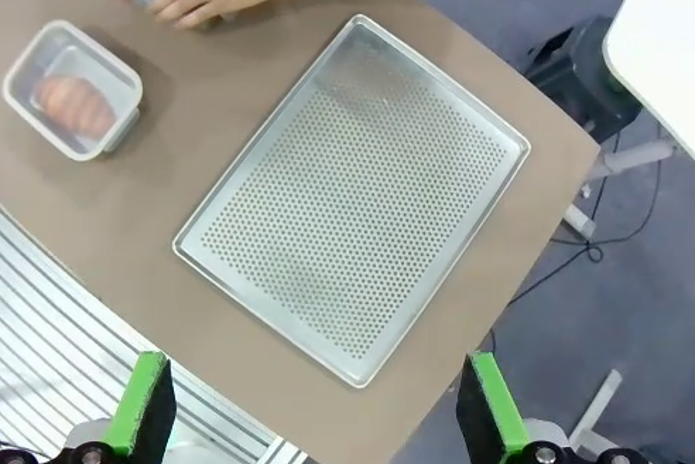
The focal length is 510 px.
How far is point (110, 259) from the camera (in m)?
0.635
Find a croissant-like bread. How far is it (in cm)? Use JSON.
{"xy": [75, 99], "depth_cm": 60.5}
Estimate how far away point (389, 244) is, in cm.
65.1
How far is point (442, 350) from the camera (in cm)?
64.8
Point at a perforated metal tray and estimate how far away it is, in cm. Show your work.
Position in the image: (355, 201)
Edges: (263, 322), (447, 76)
Apparent span = sqrt((447 - 263)^2 + (322 - 76)^2) = 307 px
True span ≈ 40.9 cm
Distance from the camera = focal length * true span / apparent span = 510 * 40.9 / 307 = 67.9 cm
